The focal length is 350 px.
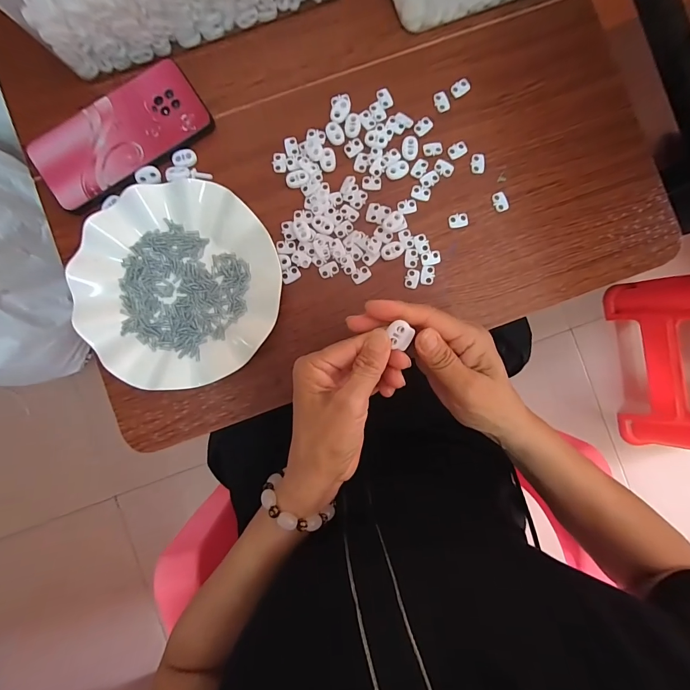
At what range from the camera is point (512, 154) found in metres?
0.350

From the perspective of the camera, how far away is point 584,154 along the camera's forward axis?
0.350 meters

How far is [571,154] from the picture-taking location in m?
0.350

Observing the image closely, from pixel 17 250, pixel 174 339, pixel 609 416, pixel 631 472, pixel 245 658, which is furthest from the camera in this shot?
pixel 631 472

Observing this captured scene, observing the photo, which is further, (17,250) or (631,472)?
(631,472)

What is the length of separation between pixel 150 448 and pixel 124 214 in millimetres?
222

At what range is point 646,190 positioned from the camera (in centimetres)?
35.2

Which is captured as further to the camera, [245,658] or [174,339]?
[174,339]

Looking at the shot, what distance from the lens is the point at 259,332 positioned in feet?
1.051

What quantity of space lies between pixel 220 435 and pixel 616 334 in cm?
93.9

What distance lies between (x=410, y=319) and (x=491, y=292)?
0.460 feet

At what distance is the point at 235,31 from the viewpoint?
0.348m

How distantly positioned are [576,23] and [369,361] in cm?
41.4

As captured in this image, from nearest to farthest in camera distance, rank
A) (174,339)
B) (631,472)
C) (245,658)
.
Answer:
(245,658)
(174,339)
(631,472)

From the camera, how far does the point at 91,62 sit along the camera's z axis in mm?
328

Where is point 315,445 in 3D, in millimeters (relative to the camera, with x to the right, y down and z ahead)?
(-19, 67, 232)

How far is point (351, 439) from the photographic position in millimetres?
230

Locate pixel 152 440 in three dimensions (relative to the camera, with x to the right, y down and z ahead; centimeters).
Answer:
(-18.5, 9.1, 33.6)

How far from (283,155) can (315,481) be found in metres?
0.302

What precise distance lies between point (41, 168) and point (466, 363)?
1.389 feet

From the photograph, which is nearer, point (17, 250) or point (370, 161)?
point (370, 161)

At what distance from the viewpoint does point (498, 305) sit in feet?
1.151

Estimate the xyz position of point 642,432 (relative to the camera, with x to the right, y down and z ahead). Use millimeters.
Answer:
(701, 206, 825)
